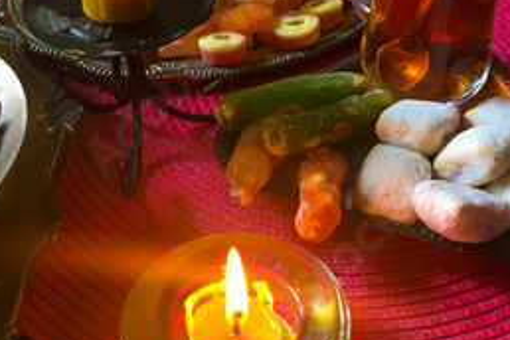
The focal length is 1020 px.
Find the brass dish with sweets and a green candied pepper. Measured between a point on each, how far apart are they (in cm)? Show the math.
Brass dish with sweets: at (416, 186), depth ≈ 45.1 cm
Green candied pepper: at (285, 97), depth ≈ 49.8 cm
Offset in the image plane ≈ 6.8 cm
Depth offset = 49.8 - 45.1 = 4.7 cm
Distance = √(offset in the image plane² + depth offset²) = √(6.8² + 4.7²) = 8.3 cm
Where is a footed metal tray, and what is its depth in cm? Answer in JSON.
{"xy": [172, 66], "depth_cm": 53.9}
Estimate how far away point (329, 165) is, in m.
0.47
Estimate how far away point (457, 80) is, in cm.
51.6
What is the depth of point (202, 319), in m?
0.41
